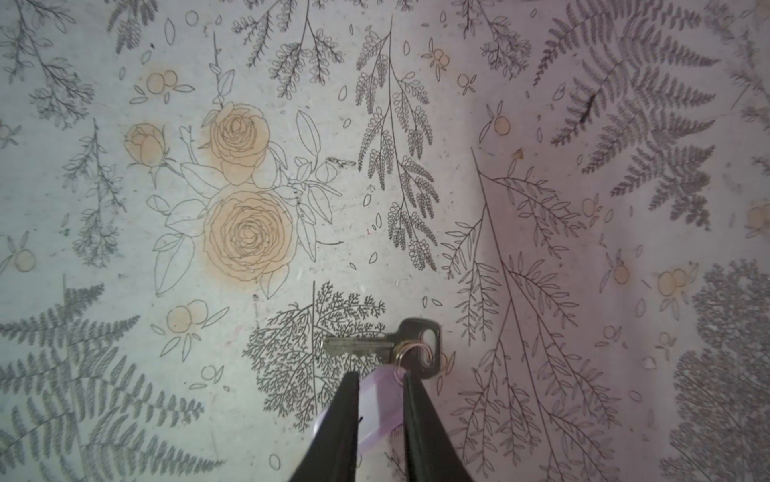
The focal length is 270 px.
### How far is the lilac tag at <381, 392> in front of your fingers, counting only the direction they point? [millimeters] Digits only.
15

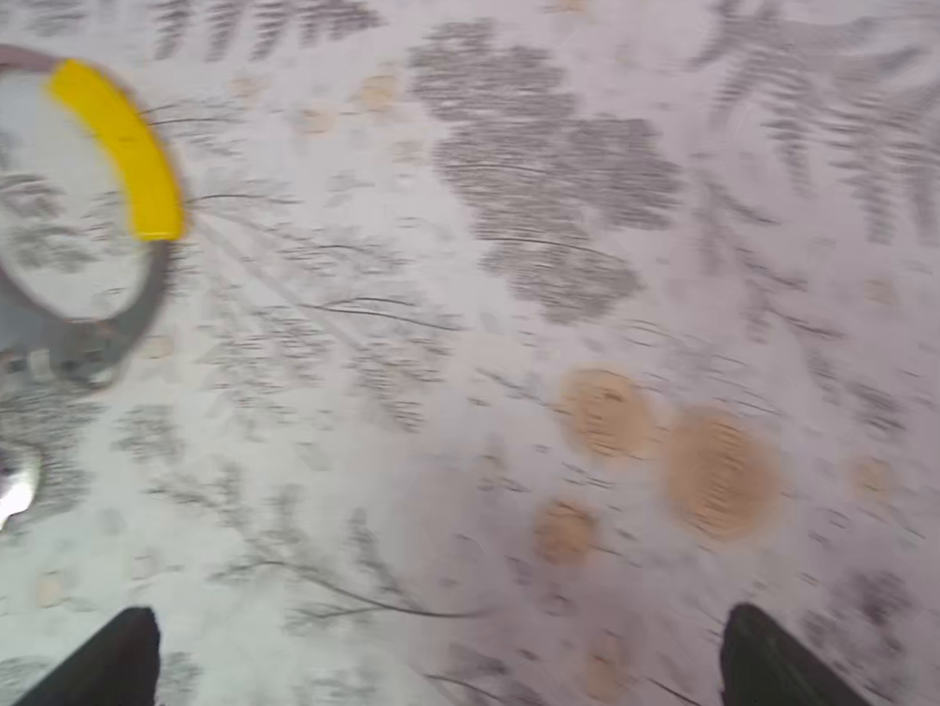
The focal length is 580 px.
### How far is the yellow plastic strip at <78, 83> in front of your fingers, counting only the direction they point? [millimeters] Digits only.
171

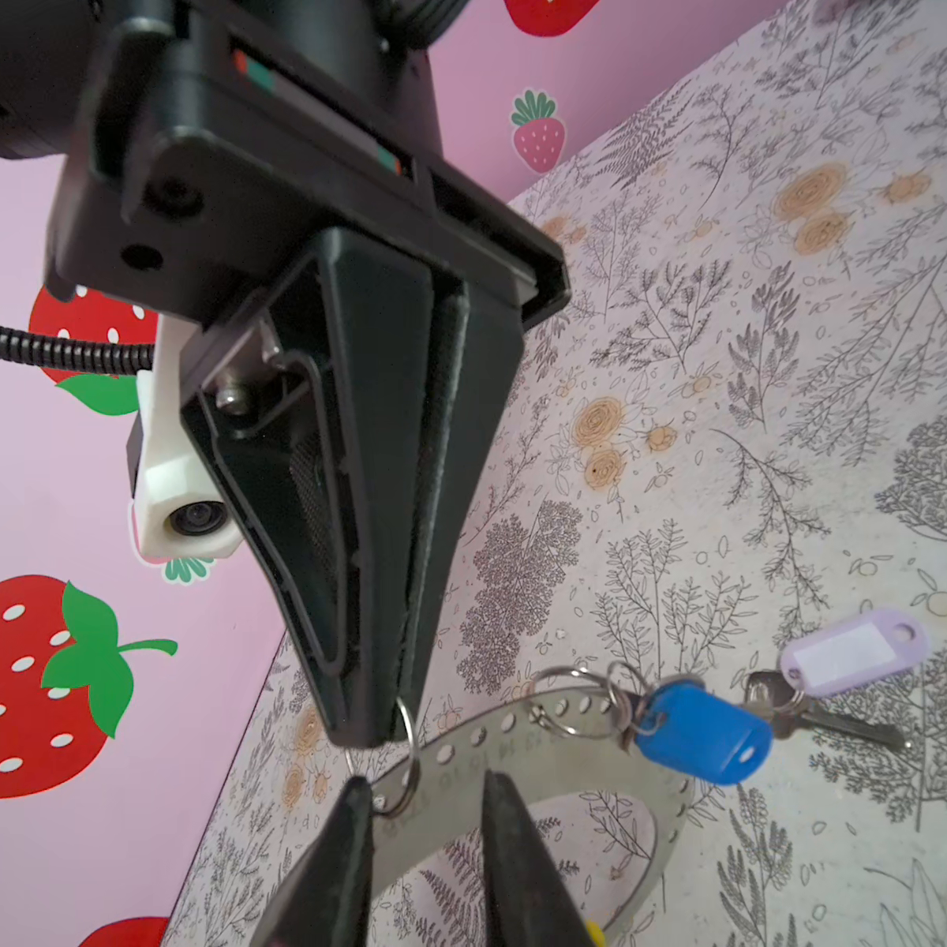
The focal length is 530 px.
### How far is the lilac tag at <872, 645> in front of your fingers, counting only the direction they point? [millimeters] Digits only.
95

